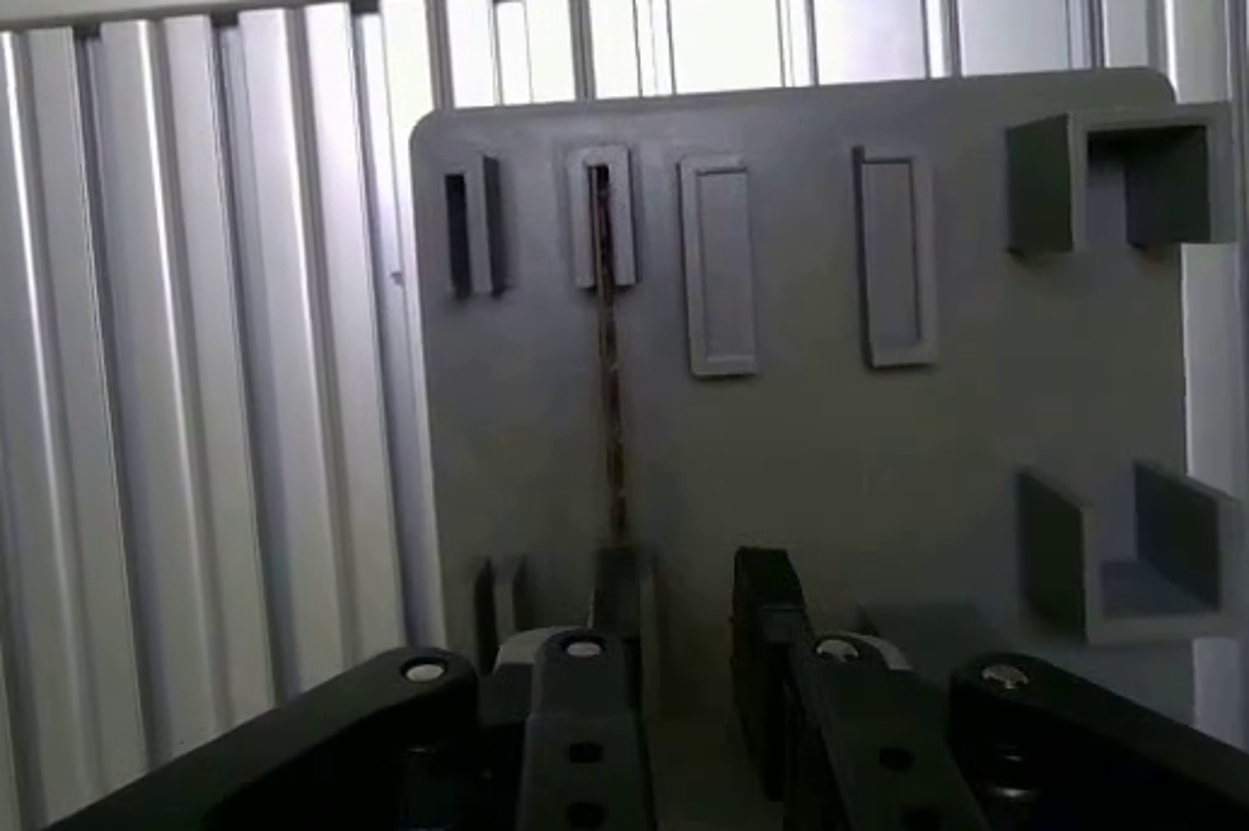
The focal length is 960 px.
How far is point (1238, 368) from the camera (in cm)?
26.4
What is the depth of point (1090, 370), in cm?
25.7
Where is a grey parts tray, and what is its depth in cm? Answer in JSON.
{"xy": [846, 363], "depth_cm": 25.8}
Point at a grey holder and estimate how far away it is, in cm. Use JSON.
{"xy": [1165, 593], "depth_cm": 23.6}
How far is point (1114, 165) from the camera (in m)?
0.253
